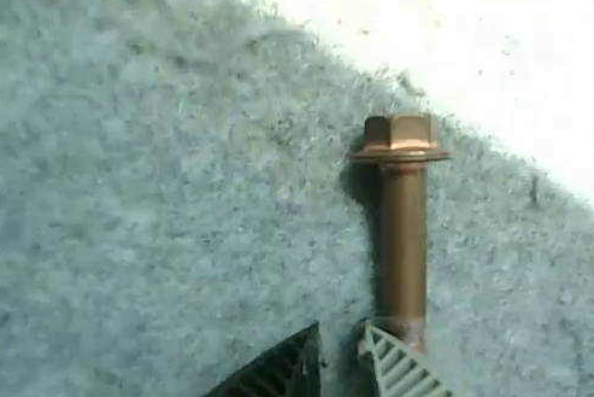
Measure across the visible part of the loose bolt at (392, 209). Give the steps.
Real size ≈ 4.3 cm
Edges: (379, 308), (405, 115)
Apparent size = √((405 - 379)² + (308 - 115)²) = 195 px
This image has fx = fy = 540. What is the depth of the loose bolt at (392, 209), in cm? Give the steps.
Distance = focal length · real size / apparent size = 540 · 4.3 / 195 = 11.9 cm
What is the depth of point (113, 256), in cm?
10.3
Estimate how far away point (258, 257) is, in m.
0.11
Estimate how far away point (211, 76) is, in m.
0.11
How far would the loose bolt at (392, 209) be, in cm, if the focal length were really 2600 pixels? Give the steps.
Distance = focal length · real size / apparent size = 2600 · 4.3 / 195 = 57.3 cm
